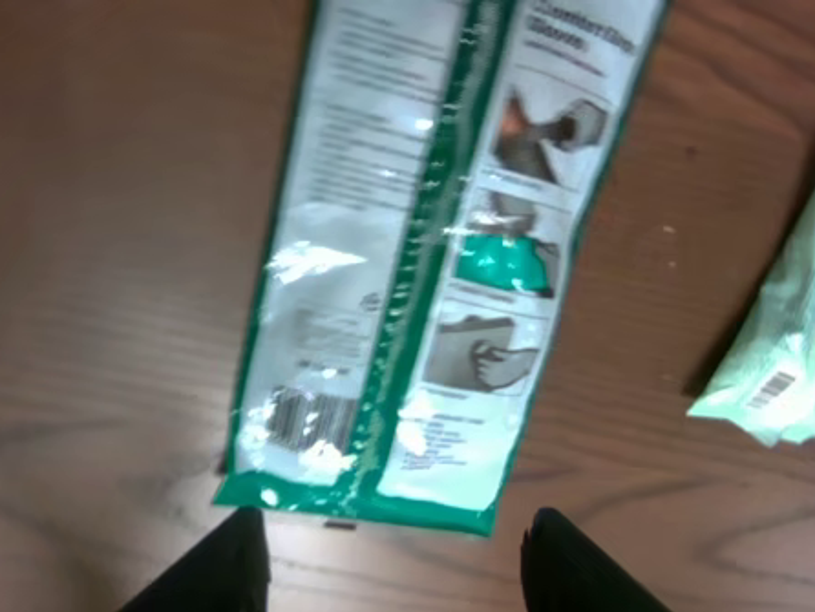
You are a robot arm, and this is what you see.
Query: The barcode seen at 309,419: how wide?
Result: 0.035 m
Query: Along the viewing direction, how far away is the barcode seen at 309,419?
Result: 0.261 m
